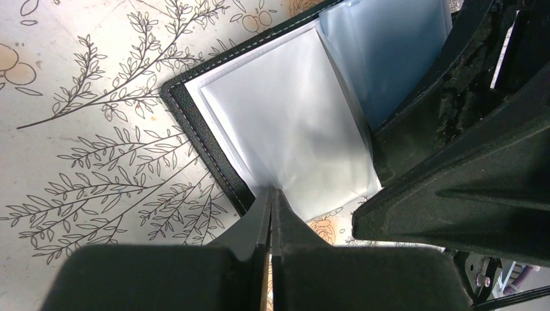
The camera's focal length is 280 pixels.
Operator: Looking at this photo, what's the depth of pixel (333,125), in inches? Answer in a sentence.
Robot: In camera coordinates, pixel (333,125) has a depth of 5.7 in.
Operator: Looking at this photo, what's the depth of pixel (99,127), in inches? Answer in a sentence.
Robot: In camera coordinates, pixel (99,127) has a depth of 4.5 in.
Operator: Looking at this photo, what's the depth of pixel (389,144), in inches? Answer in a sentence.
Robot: In camera coordinates, pixel (389,144) has a depth of 5.5 in.
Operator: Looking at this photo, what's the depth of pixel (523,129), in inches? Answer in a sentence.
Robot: In camera coordinates, pixel (523,129) has a depth of 3.4 in.
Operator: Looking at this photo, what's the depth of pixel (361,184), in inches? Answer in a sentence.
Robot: In camera coordinates, pixel (361,184) has a depth of 6.2 in.
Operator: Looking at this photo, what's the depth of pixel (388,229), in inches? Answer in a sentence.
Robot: In camera coordinates, pixel (388,229) has a depth of 4.3 in.
